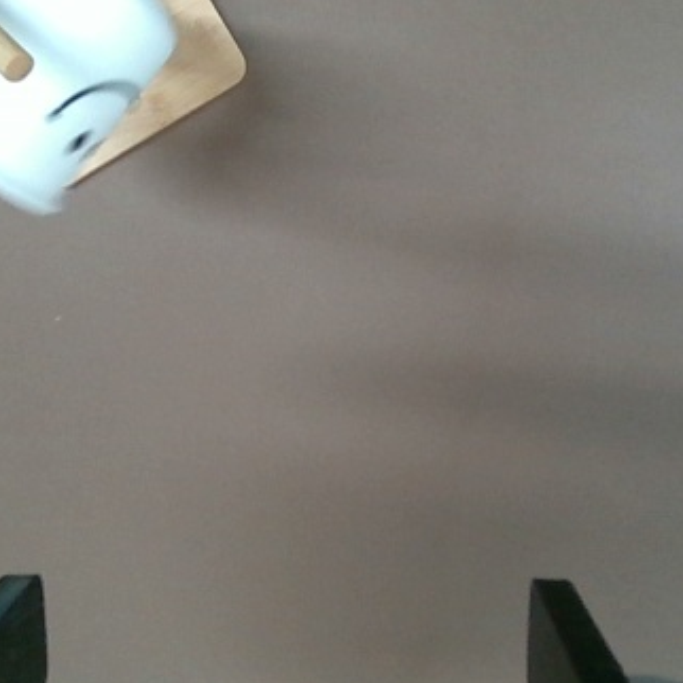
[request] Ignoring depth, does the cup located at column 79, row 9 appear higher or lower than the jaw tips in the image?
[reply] higher
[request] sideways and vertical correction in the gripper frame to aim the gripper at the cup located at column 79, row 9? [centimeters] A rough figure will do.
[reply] 8 centimeters to the left, 15 centimeters up
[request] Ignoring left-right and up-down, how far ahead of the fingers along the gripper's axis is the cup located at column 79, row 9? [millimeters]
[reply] roughly 121 millimeters
